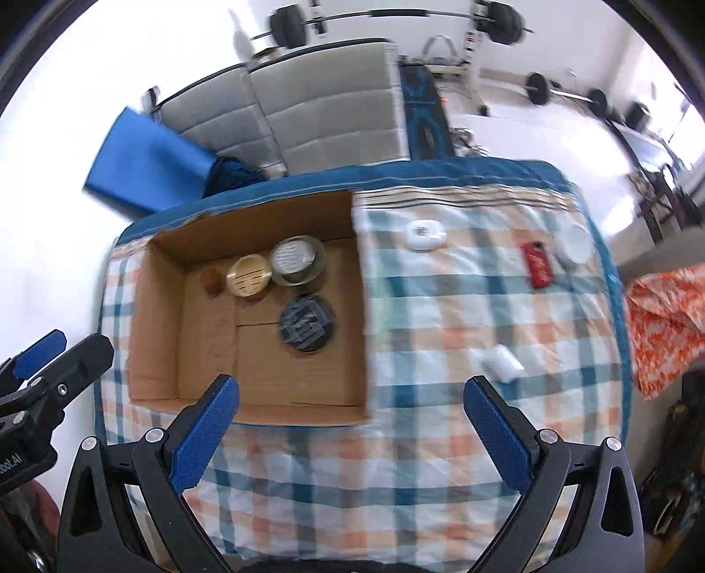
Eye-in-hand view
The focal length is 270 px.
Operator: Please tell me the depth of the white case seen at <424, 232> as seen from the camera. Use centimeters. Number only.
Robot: 37.4
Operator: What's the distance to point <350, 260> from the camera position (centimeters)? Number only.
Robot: 38.8
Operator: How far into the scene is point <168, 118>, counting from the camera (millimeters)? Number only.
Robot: 627
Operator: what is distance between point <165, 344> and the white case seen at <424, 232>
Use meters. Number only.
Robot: 0.439
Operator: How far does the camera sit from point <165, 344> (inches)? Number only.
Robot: 14.3
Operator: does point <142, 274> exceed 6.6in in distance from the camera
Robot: yes
